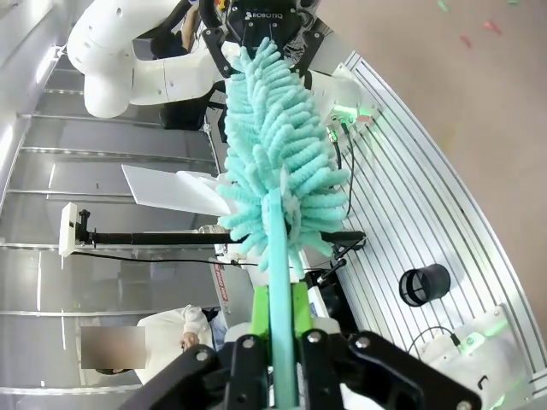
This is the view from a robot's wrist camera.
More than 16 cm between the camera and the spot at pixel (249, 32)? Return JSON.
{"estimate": true}
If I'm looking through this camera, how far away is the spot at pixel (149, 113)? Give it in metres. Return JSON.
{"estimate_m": 4.023}
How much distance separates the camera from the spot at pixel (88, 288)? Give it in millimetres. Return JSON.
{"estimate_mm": 2206}
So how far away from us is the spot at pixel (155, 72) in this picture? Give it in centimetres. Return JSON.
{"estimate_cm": 59.2}
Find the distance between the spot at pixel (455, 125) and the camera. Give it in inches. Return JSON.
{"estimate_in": 17.9}
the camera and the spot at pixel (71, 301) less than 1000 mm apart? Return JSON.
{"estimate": false}
